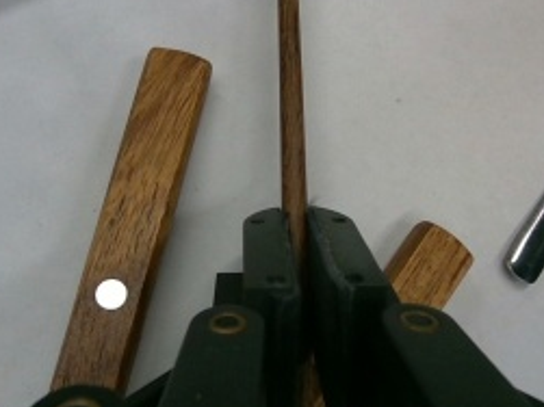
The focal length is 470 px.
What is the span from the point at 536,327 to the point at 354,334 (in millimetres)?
86

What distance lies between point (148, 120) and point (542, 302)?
0.369 ft

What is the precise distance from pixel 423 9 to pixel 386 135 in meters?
0.043

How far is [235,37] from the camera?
129mm

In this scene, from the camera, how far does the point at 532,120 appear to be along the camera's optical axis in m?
0.140

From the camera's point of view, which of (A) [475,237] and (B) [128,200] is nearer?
(B) [128,200]

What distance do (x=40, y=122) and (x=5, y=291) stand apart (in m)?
0.041

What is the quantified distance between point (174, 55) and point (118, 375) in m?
0.074

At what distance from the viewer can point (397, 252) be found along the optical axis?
4.67 inches

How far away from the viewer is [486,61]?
0.467 feet

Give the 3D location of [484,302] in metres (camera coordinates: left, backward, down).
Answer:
(-0.056, -0.124, 0.026)

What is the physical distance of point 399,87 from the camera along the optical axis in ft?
0.442

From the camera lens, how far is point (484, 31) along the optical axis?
145mm

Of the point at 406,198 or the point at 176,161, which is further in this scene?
the point at 406,198

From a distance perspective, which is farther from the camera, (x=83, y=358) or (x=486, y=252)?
(x=486, y=252)

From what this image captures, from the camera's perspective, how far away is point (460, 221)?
0.421 ft

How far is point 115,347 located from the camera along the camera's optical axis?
90 mm

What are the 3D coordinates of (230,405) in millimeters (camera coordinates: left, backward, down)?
(4, -45, 20)

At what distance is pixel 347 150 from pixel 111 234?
0.214 ft

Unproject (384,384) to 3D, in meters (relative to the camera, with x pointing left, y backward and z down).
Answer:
(-0.014, -0.059, 0.023)

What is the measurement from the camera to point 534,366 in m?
0.123
